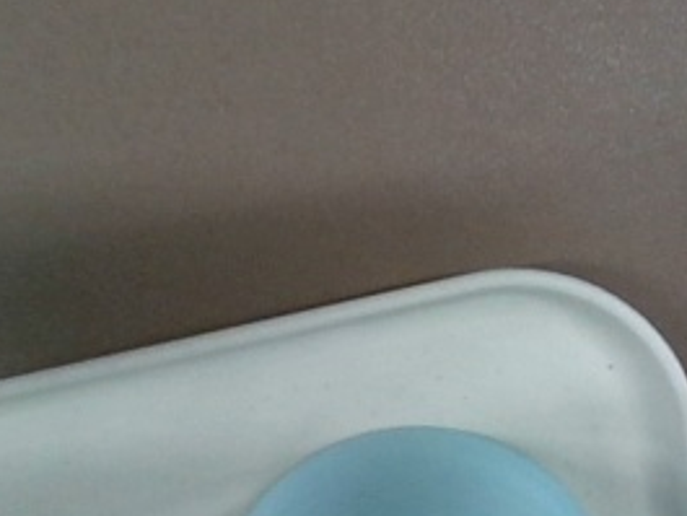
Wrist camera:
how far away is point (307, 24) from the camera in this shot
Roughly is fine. That's 7 inches.
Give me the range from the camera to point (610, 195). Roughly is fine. I'd say 7 inches.
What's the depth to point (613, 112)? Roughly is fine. It's about 7 inches away.
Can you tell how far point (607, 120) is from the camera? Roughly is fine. The depth is 7 inches.
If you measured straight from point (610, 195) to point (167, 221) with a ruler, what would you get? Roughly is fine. About 3 inches apart.
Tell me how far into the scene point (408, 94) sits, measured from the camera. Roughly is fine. Approximately 7 inches.
